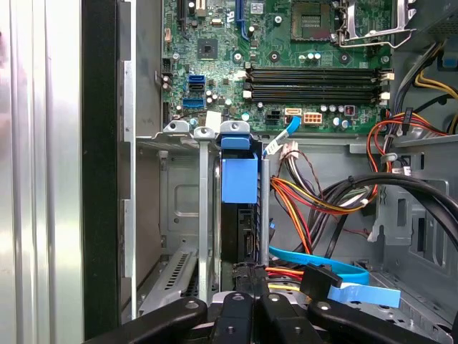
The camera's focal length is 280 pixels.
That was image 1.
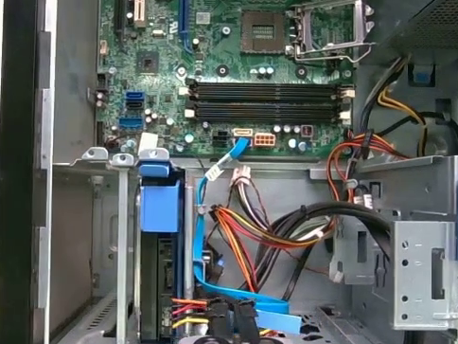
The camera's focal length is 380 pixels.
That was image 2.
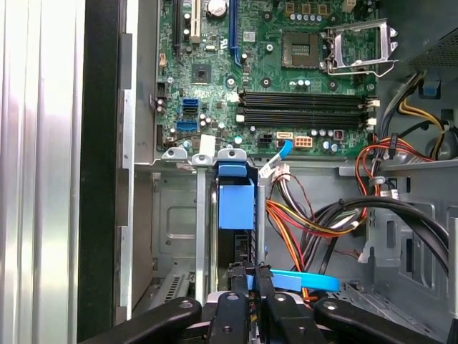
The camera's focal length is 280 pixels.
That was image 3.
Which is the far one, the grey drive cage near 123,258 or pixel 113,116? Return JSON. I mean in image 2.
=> {"estimate": "pixel 113,116"}
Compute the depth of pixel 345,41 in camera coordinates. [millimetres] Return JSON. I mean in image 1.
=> {"estimate_mm": 300}
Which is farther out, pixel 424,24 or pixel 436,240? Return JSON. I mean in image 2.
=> {"estimate": "pixel 424,24"}
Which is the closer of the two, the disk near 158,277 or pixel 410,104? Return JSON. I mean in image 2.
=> {"estimate": "disk near 158,277"}
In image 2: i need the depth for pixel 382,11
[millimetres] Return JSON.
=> {"estimate_mm": 334}
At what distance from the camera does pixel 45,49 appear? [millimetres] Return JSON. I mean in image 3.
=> {"estimate_mm": 326}
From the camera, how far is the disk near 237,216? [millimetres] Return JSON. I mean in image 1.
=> {"estimate_mm": 173}
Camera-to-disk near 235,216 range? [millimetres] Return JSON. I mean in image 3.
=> {"estimate_mm": 171}
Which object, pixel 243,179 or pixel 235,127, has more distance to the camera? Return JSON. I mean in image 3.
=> {"estimate": "pixel 235,127"}
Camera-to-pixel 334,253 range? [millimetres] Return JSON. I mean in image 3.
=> {"estimate_mm": 331}
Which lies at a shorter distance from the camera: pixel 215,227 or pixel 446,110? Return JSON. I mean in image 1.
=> {"estimate": "pixel 215,227"}
